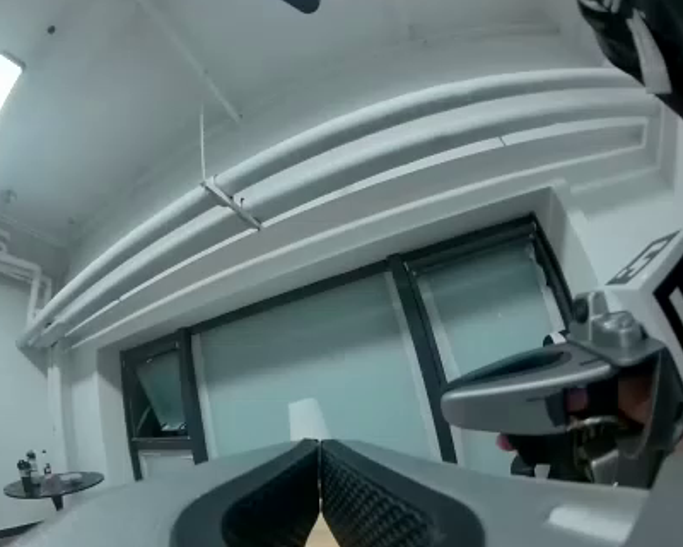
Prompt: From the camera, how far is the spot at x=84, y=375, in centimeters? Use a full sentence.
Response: The spot at x=84, y=375 appears at a camera distance of 169.3 cm.

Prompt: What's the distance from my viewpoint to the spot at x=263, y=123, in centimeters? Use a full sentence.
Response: The spot at x=263, y=123 has a depth from the camera of 185.5 cm.

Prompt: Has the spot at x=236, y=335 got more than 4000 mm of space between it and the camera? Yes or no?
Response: no

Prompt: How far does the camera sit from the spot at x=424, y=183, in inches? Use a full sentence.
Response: From the viewpoint of this photo, the spot at x=424, y=183 is 51.7 in away.

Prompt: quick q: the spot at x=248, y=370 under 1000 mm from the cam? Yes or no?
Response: no

